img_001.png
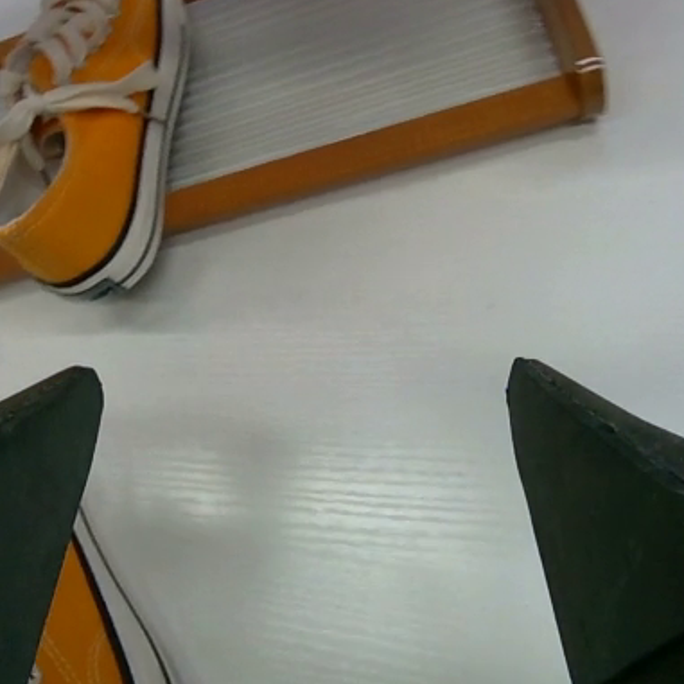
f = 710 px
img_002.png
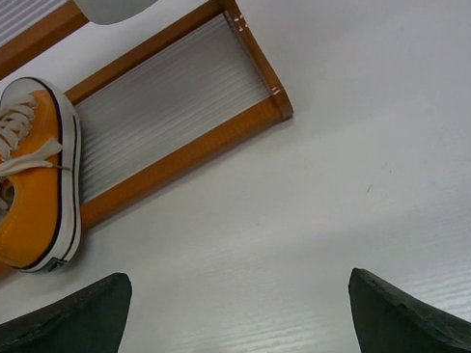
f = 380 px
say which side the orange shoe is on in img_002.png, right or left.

Left

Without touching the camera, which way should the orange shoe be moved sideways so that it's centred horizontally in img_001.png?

Right

